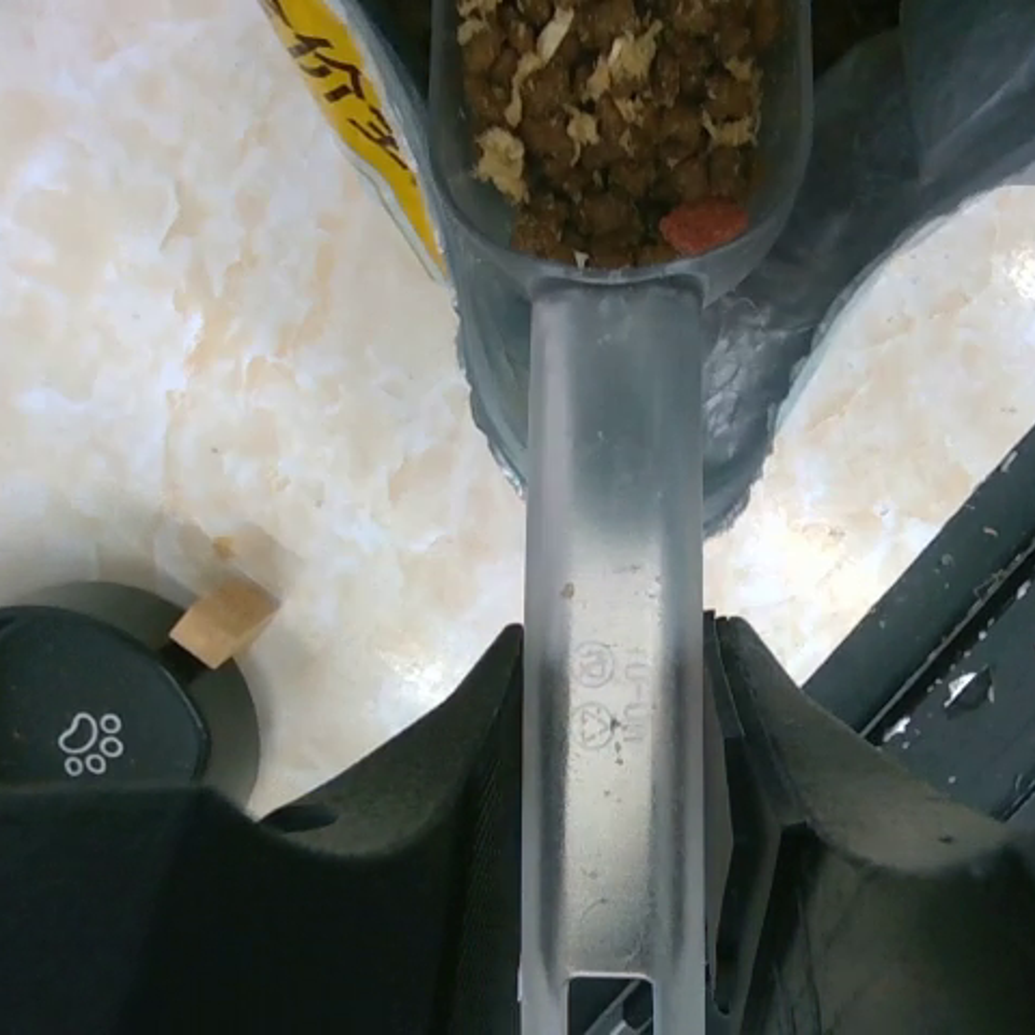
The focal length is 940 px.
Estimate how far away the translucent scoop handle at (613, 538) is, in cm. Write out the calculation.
Actual size ≈ 9.2 cm
Endpoints: (613, 287), (613, 975)
Size in pixels = 975 − 287 = 688 px
Depth = focal length × actual size ÷ size in pixels = 940 × 9.2 ÷ 688 = 12.6 cm
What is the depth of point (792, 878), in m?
0.068
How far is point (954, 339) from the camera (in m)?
0.357
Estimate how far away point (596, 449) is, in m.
0.128
